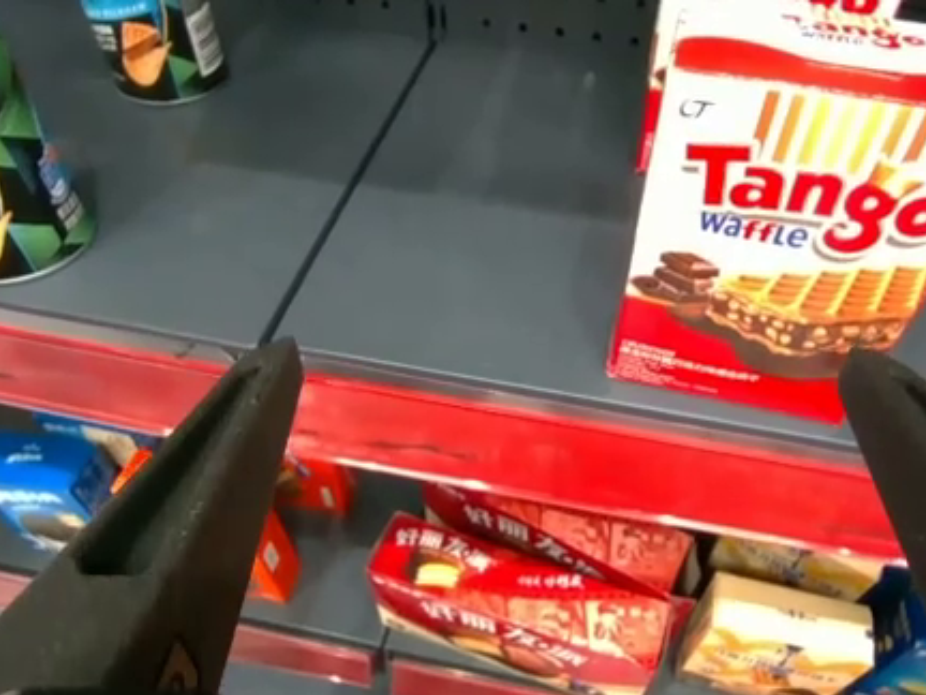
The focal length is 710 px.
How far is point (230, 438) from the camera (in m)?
0.09
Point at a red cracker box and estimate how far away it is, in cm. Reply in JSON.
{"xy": [575, 631], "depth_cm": 56.2}
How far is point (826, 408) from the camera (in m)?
0.29
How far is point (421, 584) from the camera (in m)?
0.58
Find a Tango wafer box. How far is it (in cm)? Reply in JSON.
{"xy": [852, 125], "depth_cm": 19.5}
